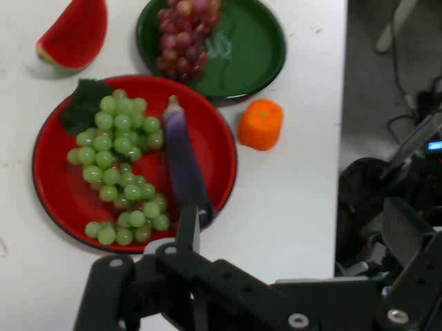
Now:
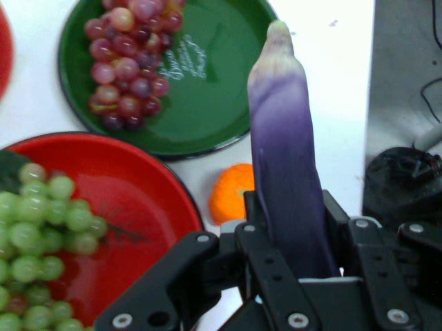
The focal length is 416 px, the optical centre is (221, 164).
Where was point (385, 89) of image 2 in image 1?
[357, 121]
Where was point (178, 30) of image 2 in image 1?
[215, 27]
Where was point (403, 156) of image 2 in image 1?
[372, 164]
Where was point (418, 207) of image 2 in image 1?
[383, 198]
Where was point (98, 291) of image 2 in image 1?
[158, 178]
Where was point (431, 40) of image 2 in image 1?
[394, 86]
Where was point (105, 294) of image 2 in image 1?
[163, 180]
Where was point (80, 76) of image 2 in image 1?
[149, 46]
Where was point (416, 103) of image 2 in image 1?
[383, 134]
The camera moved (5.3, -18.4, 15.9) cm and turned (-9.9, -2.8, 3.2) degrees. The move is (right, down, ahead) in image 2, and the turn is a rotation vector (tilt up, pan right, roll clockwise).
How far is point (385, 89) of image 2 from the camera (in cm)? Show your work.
Match in image 1: (357, 121)
Lens distortion: small
With the camera's turn undone = (357, 121) rotated by (9.9, 2.8, -3.2) degrees = (380, 36)
Shift in y = 36 - 89 = -53 px
Pixels from centre = 36 - 164 = -128 px
Depth = (focal length * move down - pixels from centre * move ahead) / shift = (416 * (-18.4) - (-128) * 15.9) / (-53) = (-7654.4 - (-2035.2)) / (-53) = -5619.2 / (-53) = 106.0 cm
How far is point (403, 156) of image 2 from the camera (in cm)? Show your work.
Match in image 1: (372, 164)
Lens distortion: small
With the camera's turn undone = (372, 164) rotated by (9.9, 2.8, -3.2) degrees = (396, 81)
Shift in y = 81 - 156 = -75 px
Pixels from centre = 81 - 164 = -83 px
Depth = (focal length * move down - pixels from centre * move ahead) / shift = (416 * (-18.4) - (-83) * 15.9) / (-75) = (-7654.4 - (-1319.7)) / (-75) = -6334.7 / (-75) = 84.5 cm
